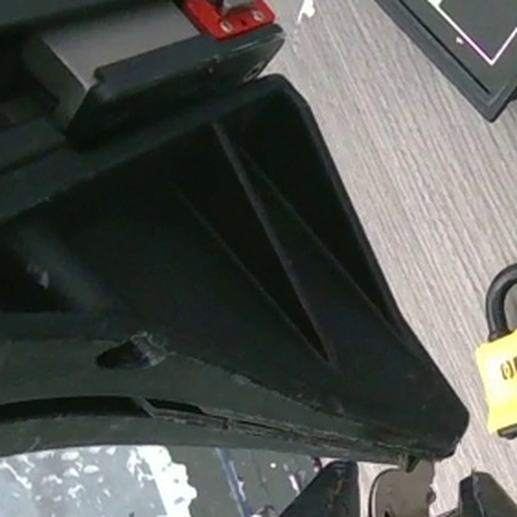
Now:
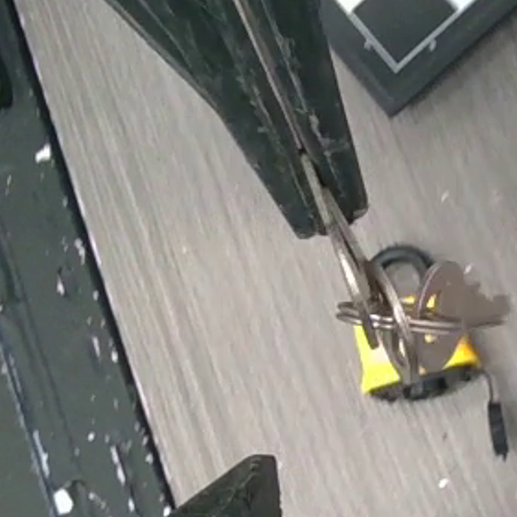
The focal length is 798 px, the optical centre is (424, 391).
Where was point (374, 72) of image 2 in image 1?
[470, 69]
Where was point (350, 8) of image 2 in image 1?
[436, 2]
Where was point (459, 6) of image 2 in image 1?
out of view
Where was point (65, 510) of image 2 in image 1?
out of view
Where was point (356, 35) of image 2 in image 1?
[446, 31]
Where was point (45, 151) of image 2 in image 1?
hidden
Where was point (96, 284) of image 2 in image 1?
hidden
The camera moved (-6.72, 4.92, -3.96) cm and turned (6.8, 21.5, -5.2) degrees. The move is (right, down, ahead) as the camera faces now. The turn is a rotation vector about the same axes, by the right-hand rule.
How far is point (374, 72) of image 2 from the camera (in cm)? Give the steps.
Match in image 1: (470, 69)
Lens distortion: small
Without the rotation = (470, 69) rotated by (-6.8, -21.5, 5.2) degrees = (192, 156)
Parallax in x = 192 - 374 = -182 px
Pixels from centre = 192 - 424 = -232 px
Depth = (focal length * move right - pixels from centre * move ahead) / parallax = (798 * (-6.72) - (-232) * (-3.96)) / (-182) = (-5362.56 - 918.72) / (-182) = -6281.28 / (-182) = 34.5 cm
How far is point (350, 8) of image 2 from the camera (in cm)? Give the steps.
Match in image 1: (436, 2)
Lens distortion: small
Without the rotation = (436, 2) rotated by (-6.8, -21.5, 5.2) degrees = (164, 84)
Parallax in x = 164 - 350 = -186 px
Pixels from centre = 164 - 424 = -260 px
Depth = (focal length * move right - pixels from centre * move ahead) / parallax = (798 * (-6.72) - (-260) * (-3.96)) / (-186) = (-5362.56 - 1029.6) / (-186) = -6392.16 / (-186) = 34.4 cm
